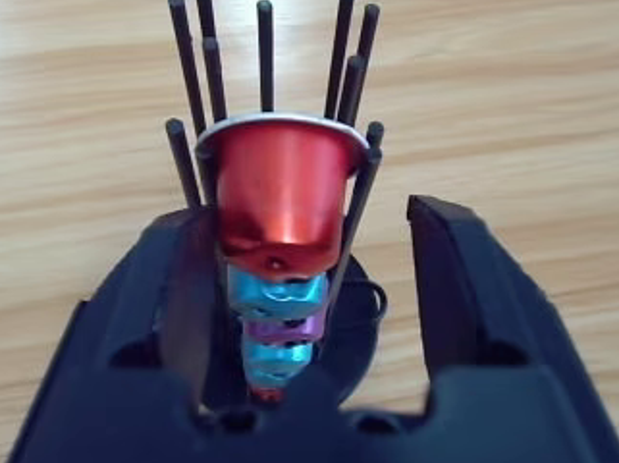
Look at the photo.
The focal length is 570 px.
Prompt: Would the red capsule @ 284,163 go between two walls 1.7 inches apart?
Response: Yep.

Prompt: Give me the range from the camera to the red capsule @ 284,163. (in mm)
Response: 100

